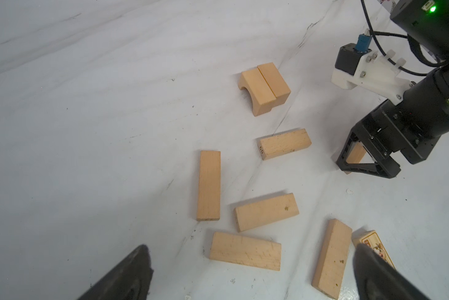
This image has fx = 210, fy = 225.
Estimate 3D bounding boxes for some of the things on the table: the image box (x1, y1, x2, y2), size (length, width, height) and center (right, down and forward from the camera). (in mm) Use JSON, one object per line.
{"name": "wooden arch block", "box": [238, 68, 276, 116], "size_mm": [60, 32, 30], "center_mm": [47, -79, 308]}

